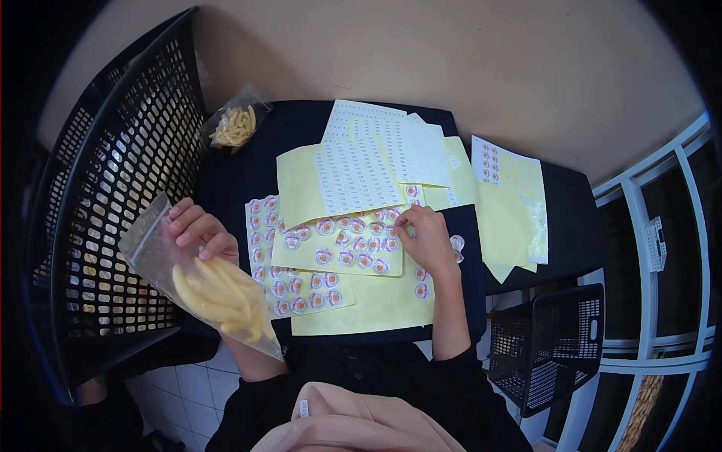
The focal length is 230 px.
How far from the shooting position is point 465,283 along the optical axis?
15.17 inches

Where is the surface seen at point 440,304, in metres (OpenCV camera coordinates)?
(0.096, 0.095, 0.313)

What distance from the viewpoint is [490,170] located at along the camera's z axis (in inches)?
21.98

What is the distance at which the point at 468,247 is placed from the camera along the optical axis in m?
0.408

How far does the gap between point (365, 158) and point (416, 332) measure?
32.5 centimetres

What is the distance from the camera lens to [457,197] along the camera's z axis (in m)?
0.434

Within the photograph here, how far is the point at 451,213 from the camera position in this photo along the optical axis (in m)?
0.432

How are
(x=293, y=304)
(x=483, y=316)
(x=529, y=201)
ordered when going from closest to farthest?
(x=293, y=304), (x=483, y=316), (x=529, y=201)

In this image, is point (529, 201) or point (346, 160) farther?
point (529, 201)

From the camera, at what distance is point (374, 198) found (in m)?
0.390

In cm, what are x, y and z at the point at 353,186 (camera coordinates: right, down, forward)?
(-3.4, -8.9, 39.2)

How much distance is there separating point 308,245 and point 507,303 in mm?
1514

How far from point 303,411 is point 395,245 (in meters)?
0.285

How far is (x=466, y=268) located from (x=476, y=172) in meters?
0.295

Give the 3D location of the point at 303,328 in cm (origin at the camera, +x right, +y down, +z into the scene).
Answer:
(-10.8, 13.9, 32.4)

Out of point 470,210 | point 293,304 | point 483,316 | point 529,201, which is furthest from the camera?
point 529,201

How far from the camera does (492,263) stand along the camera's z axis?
1.598 feet

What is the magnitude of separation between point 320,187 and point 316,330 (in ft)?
0.756

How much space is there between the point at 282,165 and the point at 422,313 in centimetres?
36.3

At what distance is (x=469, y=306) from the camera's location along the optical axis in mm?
373

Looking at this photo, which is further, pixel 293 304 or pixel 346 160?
pixel 346 160

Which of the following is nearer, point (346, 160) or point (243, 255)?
point (243, 255)

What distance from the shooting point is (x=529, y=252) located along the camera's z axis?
50.6cm
